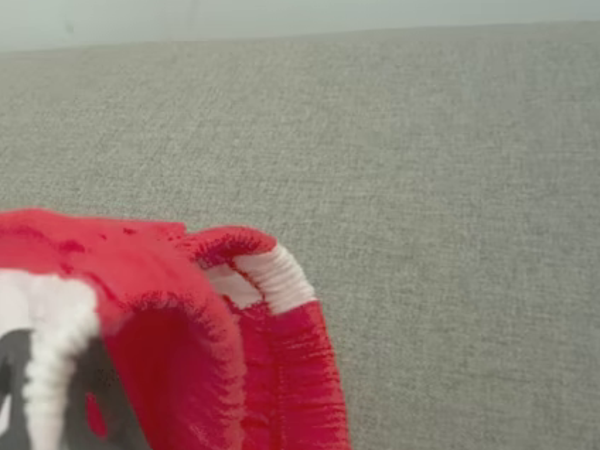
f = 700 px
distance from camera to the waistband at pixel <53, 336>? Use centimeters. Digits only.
7.7
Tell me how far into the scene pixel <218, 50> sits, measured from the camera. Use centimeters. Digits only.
34.6
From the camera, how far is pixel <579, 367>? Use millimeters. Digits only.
187
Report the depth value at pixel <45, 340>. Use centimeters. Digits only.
7.8
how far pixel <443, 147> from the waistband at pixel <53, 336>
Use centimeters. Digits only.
19.8
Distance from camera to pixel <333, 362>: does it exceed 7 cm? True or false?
True
